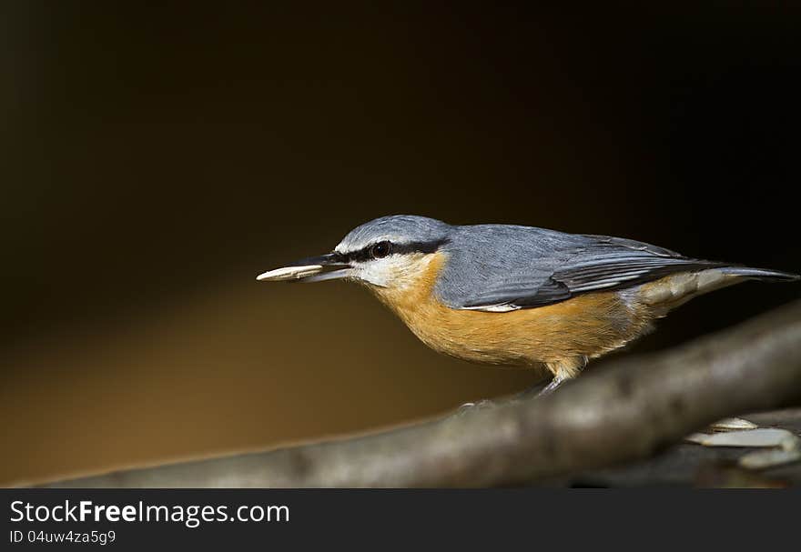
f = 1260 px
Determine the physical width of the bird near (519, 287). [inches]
1.5 inches
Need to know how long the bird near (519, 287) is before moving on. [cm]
I'd guess 14.4 centimeters.
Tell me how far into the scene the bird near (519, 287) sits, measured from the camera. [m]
The depth is 0.339 meters.
